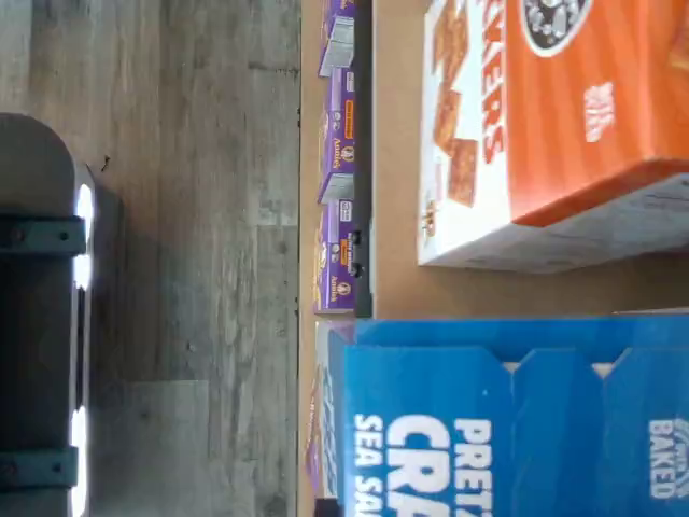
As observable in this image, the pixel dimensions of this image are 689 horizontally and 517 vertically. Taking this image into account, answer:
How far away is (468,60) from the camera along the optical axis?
26.3 centimetres

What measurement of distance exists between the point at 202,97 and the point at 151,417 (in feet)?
1.682

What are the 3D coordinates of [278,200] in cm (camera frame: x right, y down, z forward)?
(-12.3, -11.3, 105.9)

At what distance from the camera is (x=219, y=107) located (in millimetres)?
1060

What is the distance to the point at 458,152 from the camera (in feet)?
0.898

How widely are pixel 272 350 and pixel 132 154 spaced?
1.251ft

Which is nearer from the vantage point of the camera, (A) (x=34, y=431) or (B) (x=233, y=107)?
(A) (x=34, y=431)

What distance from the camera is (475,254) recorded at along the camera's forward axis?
0.288 m

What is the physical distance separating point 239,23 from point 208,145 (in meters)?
0.214

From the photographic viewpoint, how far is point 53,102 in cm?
102.4

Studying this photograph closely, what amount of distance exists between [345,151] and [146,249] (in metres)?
0.396

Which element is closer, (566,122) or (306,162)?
(566,122)

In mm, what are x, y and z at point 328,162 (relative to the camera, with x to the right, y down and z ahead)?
(-32, -137, 825)

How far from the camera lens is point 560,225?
21.1cm

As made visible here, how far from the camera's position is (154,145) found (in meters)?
1.039

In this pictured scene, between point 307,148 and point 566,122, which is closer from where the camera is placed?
point 566,122

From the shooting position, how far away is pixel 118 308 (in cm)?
100.7

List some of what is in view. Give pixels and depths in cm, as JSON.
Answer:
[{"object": "orange box", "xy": [560, 120], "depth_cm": 18.0}]
